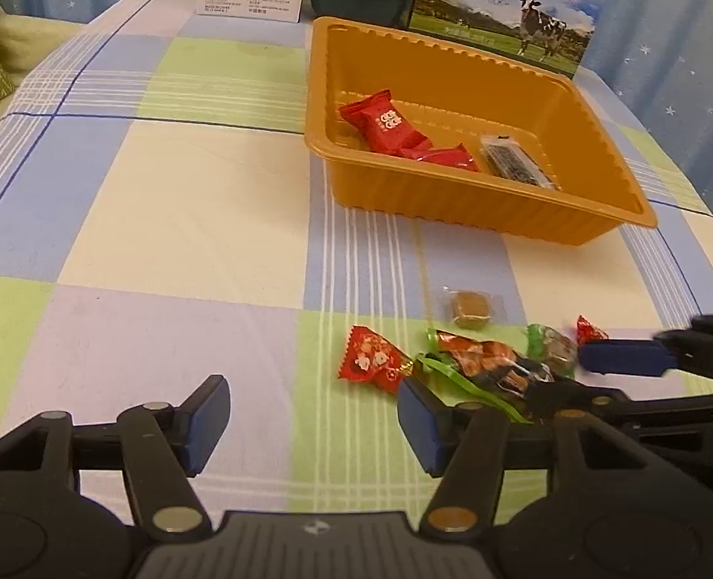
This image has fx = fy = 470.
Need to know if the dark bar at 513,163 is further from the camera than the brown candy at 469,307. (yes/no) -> yes
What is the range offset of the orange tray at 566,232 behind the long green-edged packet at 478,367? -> 101 millimeters
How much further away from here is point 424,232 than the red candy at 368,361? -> 93 millimeters
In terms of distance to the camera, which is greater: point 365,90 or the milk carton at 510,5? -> the milk carton at 510,5
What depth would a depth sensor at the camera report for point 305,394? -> 235 millimeters
